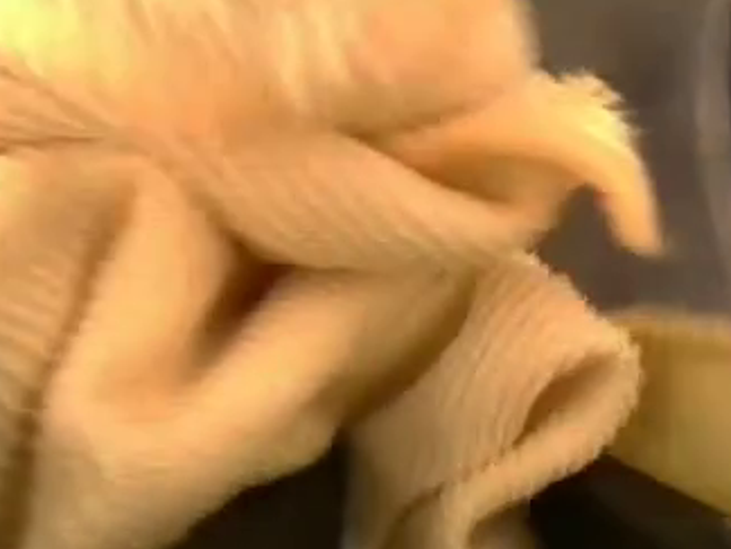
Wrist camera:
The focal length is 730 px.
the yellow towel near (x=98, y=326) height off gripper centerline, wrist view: 3.1 cm up.
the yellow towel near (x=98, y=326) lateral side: Left.
